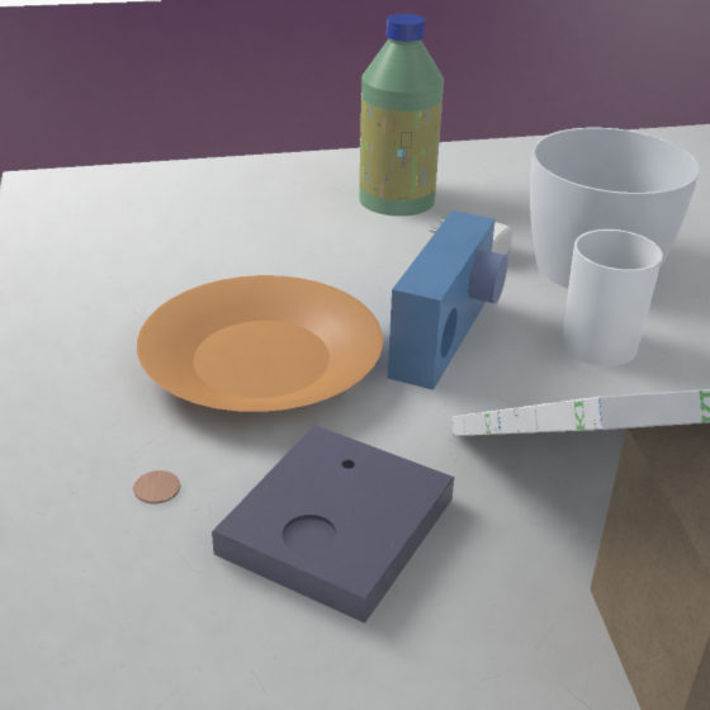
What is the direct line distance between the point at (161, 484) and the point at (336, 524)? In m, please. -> about 0.109 metres
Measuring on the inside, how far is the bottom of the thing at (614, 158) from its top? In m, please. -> about 0.086 metres
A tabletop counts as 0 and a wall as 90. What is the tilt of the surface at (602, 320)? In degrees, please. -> about 88 deg
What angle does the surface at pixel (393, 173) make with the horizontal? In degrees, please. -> about 90 deg
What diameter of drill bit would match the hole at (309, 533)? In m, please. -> about 0.028 metres
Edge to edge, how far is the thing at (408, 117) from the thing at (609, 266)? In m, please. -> about 0.199 metres
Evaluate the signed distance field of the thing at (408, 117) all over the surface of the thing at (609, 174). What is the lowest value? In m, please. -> about 0.096 metres
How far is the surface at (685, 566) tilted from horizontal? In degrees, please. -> about 90 deg
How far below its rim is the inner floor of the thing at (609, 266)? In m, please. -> about 0.070 metres
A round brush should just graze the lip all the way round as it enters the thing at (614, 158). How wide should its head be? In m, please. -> about 0.116 metres
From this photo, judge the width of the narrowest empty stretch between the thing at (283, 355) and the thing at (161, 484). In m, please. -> about 0.045 metres
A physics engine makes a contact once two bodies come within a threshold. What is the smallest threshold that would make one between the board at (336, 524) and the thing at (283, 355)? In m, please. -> about 0.015 metres
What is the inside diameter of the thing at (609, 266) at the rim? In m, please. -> about 0.053 metres
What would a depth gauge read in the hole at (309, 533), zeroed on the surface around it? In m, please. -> about 0.003 metres
